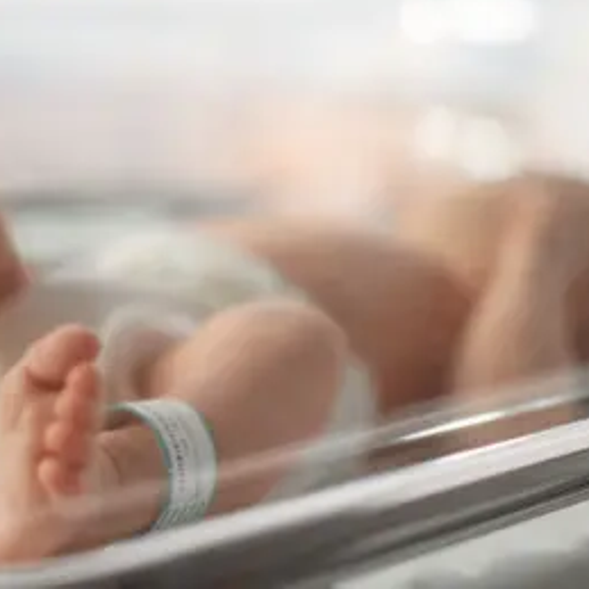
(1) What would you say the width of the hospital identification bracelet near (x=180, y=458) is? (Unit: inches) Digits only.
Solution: 0.7
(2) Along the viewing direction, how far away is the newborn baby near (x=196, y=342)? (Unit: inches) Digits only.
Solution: 27.8
